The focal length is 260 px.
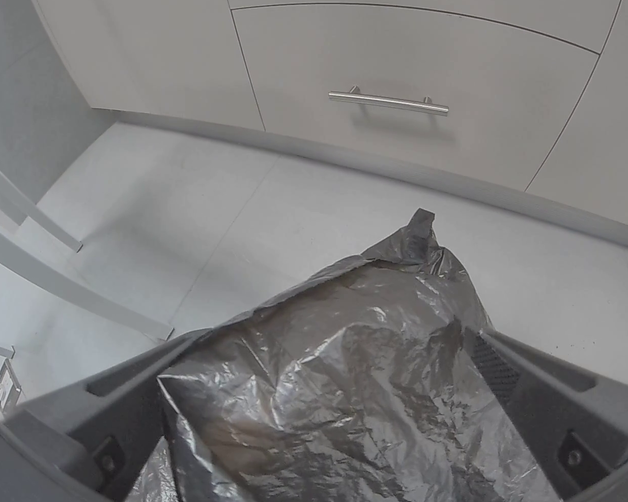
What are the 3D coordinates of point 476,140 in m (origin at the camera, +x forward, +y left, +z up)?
(0.291, -0.216, 0.140)

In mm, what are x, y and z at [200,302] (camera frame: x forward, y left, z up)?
(439, 194, -91)

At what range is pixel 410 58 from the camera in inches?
9.35

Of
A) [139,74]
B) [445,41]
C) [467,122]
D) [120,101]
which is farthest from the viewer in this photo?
[120,101]

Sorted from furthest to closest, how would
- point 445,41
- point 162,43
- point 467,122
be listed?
point 162,43 > point 467,122 > point 445,41

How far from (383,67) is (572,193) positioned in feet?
1.092

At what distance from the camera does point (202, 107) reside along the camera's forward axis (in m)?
0.465

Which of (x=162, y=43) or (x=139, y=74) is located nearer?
(x=162, y=43)

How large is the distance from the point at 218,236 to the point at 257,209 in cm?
9.4

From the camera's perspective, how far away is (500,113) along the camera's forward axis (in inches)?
9.56

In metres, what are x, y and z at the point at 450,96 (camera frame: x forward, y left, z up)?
(0.256, -0.164, 0.181)

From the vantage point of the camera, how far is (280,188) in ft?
1.755

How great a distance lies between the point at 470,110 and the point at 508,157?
9.1cm

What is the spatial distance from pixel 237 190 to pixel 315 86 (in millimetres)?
294

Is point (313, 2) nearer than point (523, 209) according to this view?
Yes

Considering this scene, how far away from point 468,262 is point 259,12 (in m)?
0.495

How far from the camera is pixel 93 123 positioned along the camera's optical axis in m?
0.733

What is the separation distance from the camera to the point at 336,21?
23.0cm

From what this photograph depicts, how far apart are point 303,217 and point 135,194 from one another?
0.456 meters

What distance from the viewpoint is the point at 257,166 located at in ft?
1.892

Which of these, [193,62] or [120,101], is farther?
[120,101]

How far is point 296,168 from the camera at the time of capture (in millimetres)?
556

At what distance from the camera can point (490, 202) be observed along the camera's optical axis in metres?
0.439
